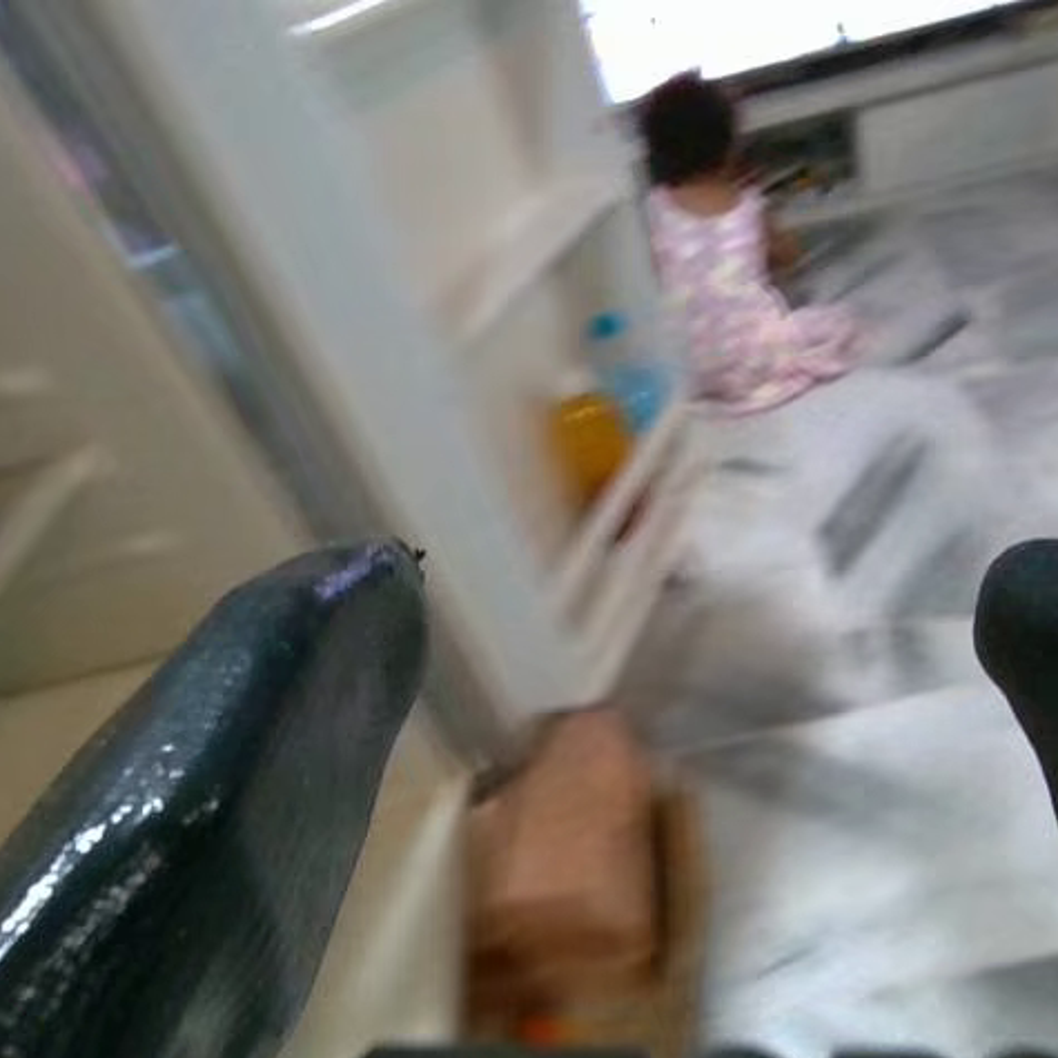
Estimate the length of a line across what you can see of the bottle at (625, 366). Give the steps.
Actual size ≈ 11.8 cm
Endpoints: (594, 316), (658, 418)
Size in the image = √((658 − 594)² + (418 − 316)²) = 120 px
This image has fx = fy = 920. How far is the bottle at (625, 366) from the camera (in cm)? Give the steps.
Distance from the camera = focal length × actual size / size in the image = 920 × 11.8 / 120 = 90.5 cm
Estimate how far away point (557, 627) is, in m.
0.746
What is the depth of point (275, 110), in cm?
48.2
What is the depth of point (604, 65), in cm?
77.6
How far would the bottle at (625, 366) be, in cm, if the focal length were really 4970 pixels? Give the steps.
Distance from the camera = focal length × actual size / size in the image = 4970 × 11.8 / 120 = 488.7 cm
